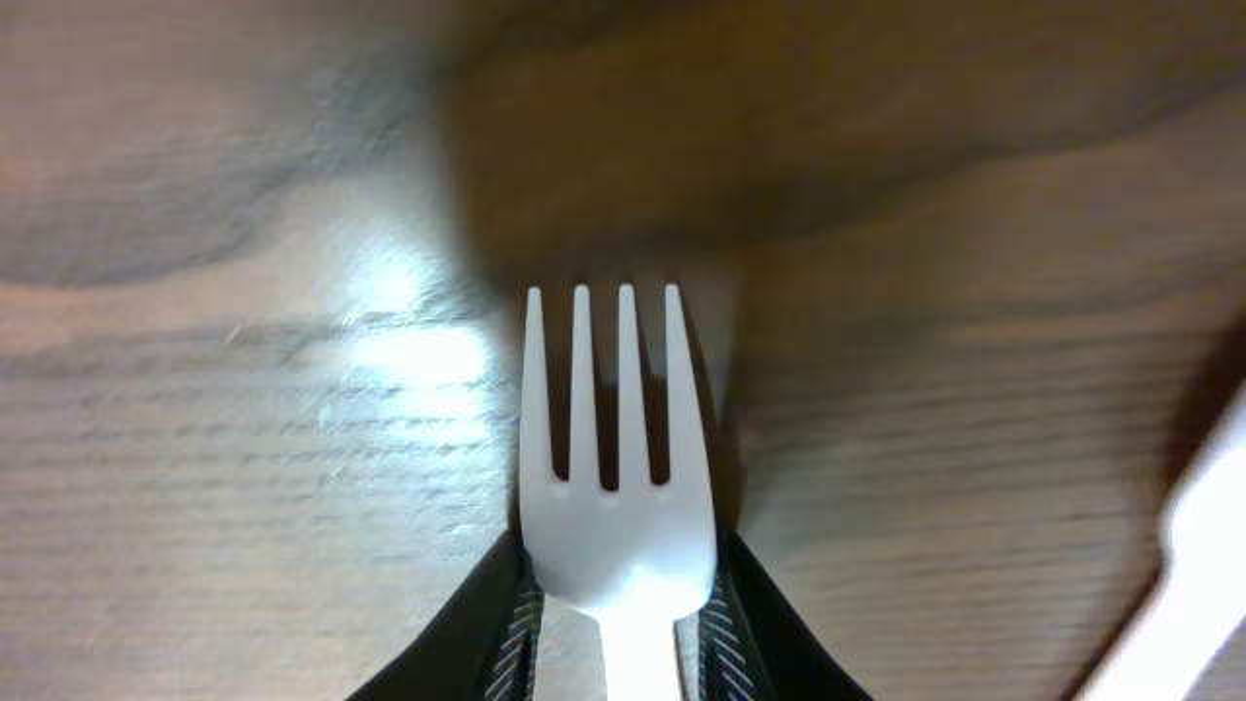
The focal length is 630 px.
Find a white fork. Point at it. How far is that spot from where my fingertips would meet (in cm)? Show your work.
Where the fingertips would meet: at (616, 580), depth ≈ 9.5 cm
White fork: at (620, 544), depth ≈ 8.2 cm
Forward = object depth - fingertip depth = 8.2 - 9.5 = -1.3 cm
Right of the fingertips ≈ 0.1 cm
Down from the fingertips ≈ -0.9 cm
Distance = √(forward² + right² + down²) = √((-1.3)² + 0.1² + (-0.9)²) = 1.6 cm
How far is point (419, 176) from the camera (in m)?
0.065
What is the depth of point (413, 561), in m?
0.098
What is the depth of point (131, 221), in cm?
6.9
